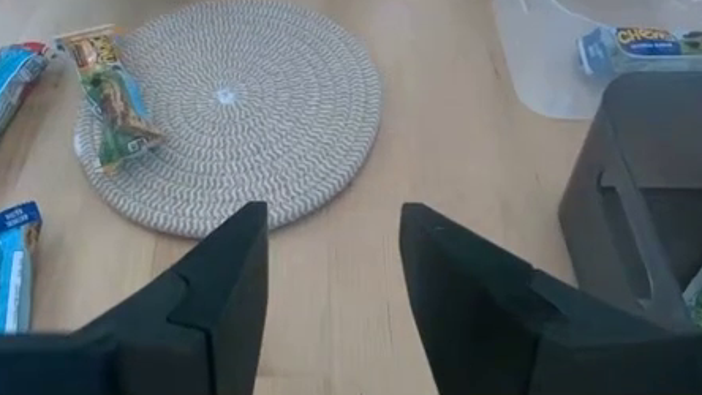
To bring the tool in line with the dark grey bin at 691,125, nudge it right.
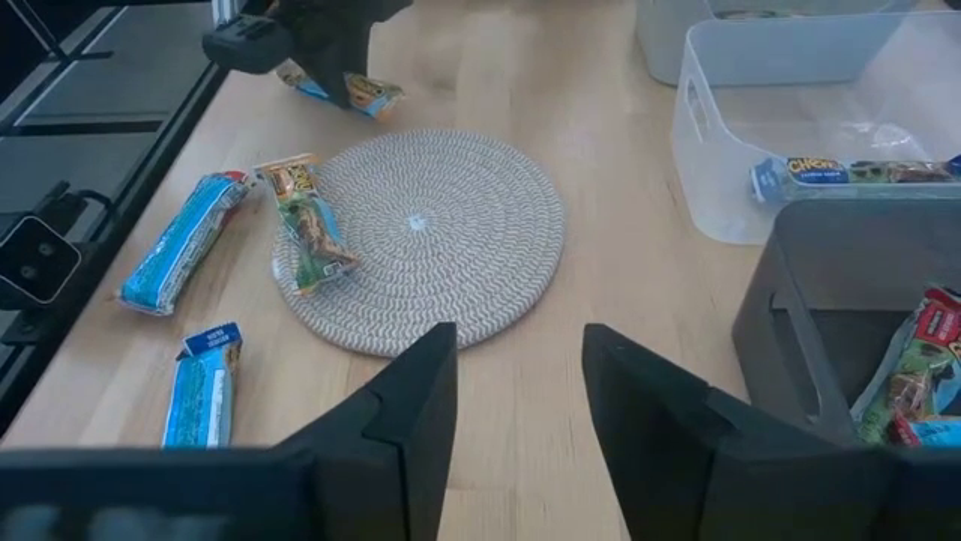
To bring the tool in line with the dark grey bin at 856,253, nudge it right.
